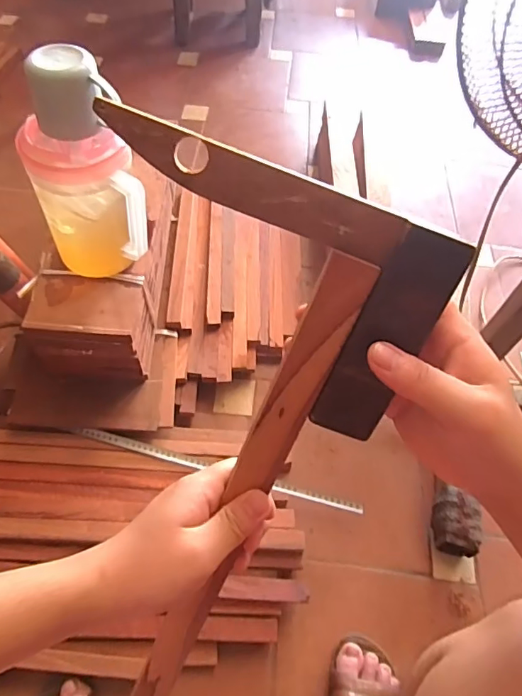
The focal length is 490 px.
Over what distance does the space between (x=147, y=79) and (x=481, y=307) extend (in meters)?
1.206

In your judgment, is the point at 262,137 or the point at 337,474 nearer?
the point at 337,474

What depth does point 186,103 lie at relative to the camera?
1423 mm

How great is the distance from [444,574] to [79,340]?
66.3 centimetres

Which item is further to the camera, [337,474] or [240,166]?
[337,474]

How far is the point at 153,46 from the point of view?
160.5 centimetres

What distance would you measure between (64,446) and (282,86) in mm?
1300

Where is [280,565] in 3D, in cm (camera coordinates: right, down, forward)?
(2.7, 31.7, 74.2)

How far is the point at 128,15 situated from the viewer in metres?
1.691

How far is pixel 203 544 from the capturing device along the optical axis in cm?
30.3

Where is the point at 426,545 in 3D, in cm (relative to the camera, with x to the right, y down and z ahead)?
(26.6, 31.5, 82.4)

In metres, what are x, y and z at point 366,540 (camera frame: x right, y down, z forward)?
(0.167, 0.305, 0.813)

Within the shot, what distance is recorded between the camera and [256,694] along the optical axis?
69.8cm

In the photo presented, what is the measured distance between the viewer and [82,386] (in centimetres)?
76.9

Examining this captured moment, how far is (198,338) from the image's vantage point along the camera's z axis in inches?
36.16

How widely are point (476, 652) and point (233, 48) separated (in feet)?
5.934

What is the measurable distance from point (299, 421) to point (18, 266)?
0.630m

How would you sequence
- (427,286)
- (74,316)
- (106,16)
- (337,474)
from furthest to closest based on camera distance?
1. (106,16)
2. (337,474)
3. (74,316)
4. (427,286)

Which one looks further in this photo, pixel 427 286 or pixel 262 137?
pixel 262 137

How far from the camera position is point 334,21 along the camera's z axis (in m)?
1.742

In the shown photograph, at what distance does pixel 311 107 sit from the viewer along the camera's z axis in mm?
1484

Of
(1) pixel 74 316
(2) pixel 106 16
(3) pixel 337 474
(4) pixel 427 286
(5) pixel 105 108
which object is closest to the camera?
(5) pixel 105 108

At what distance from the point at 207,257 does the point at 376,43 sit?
4.365ft
